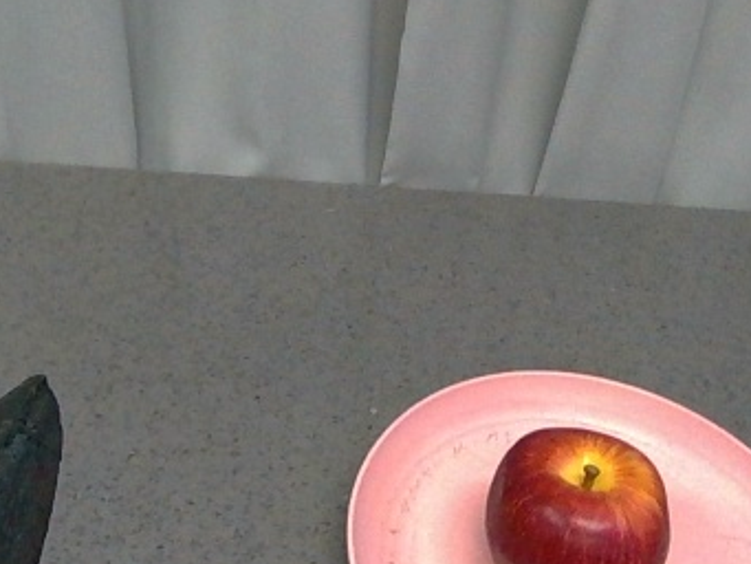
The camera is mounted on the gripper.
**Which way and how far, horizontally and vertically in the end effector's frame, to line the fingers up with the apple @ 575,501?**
right: 3.5 inches, down: 8.0 inches

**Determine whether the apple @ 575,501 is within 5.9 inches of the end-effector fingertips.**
no

